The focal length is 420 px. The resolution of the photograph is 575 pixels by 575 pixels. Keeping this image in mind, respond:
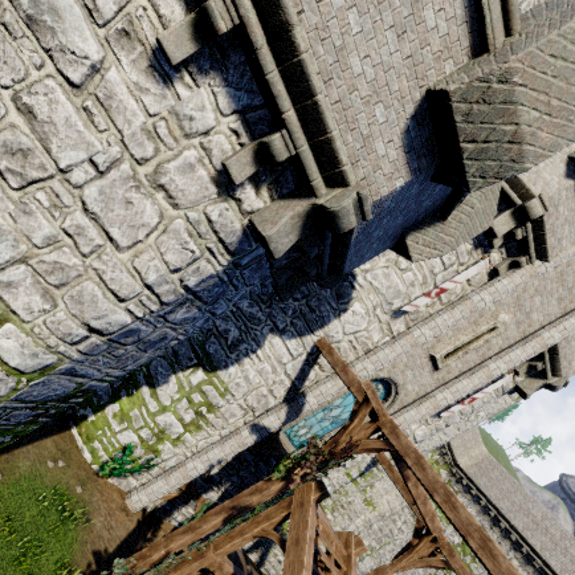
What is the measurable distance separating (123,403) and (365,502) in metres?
30.4

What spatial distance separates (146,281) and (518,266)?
1141 cm

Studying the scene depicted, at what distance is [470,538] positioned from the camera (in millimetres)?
6921

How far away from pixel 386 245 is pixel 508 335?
327 inches

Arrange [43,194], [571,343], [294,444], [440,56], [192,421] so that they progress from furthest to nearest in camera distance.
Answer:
[571,343] → [294,444] → [192,421] → [440,56] → [43,194]

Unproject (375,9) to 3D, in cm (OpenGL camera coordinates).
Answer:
(91, 300, -508)

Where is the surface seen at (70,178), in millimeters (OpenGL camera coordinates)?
(-2663, 1321, -5006)

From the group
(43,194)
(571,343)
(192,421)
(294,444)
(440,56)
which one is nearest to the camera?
(43,194)

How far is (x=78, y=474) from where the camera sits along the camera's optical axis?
1075 centimetres

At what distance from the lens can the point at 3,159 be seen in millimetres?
4679

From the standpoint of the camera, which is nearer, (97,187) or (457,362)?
(97,187)

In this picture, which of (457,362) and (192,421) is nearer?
(192,421)

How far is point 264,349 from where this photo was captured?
1213cm

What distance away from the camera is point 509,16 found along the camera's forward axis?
223 inches

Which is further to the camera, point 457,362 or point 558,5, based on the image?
point 457,362

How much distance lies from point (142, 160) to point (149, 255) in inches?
48.1

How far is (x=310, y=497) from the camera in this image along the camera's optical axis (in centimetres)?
1002

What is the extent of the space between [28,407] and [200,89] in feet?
19.2

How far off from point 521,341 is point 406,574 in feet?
84.7

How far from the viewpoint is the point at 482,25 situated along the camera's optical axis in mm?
5528

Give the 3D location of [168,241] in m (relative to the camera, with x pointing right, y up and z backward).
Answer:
(-1.65, 0.61, -5.72)

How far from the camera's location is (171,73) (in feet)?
16.4

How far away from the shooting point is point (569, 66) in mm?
5446
